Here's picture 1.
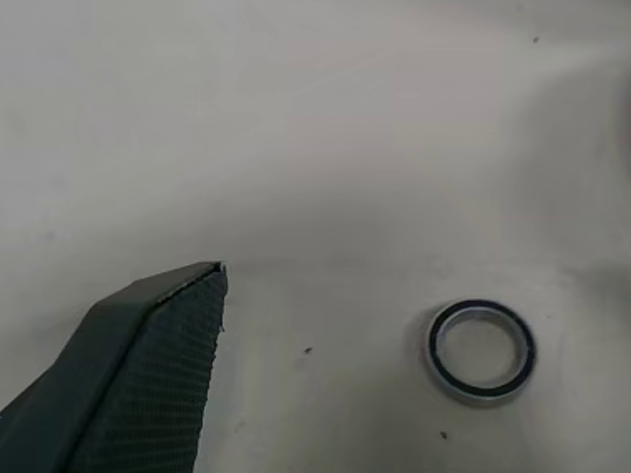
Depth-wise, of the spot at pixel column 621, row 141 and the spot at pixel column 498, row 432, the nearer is the spot at pixel column 498, row 432.
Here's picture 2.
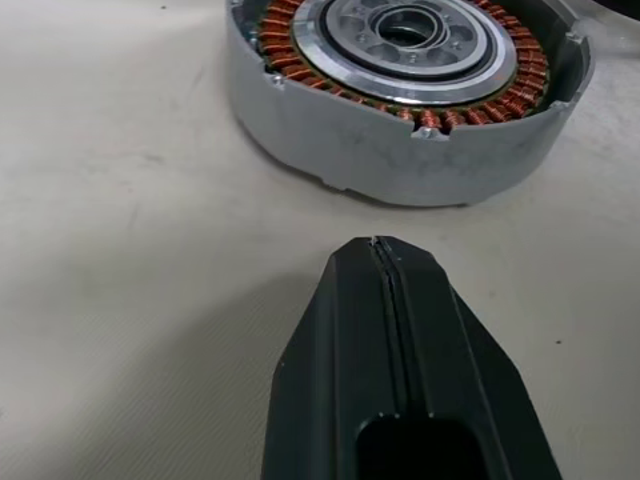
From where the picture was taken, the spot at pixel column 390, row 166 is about 3.8 in away.
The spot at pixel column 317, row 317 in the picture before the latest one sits 4.1 in from the camera.
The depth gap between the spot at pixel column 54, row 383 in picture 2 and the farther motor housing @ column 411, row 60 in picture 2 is 1.2 in.
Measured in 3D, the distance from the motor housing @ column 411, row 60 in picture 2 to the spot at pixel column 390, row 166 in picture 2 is 1.2 in.
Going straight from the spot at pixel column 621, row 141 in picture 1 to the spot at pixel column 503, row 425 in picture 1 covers 2.5 in.
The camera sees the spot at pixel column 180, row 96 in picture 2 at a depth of 4.9 in.
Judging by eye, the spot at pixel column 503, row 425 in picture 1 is 3.6 in from the camera.
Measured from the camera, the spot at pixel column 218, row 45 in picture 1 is 5.5 in away.
